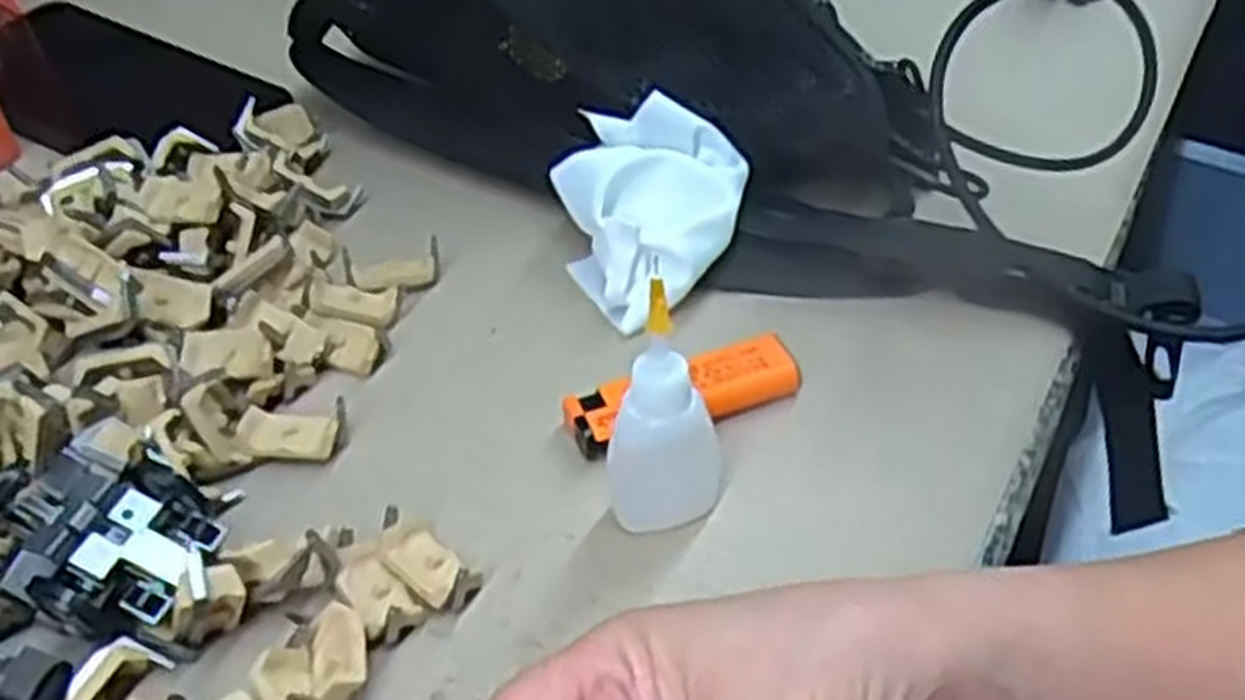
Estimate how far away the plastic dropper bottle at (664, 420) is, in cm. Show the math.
Edges: (659, 278), (657, 532)
Physical span ≈ 7.5 cm
Span in pixels = √((659 − 657)² + (532 − 278)²) = 254 px
Focal length ≈ 1190 px
Distance = focal length × physical span ÷ span in pixels = 1190 × 7.5 ÷ 254 = 35.1 cm
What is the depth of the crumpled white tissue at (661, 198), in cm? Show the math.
Edges: (715, 126), (580, 289)
Physical span ≈ 8.1 cm
Span in pixels = √((715 − 580)² + (289 − 126)²) = 212 px
Distance = focal length × physical span ÷ span in pixels = 1190 × 8.1 ÷ 212 = 45.5 cm
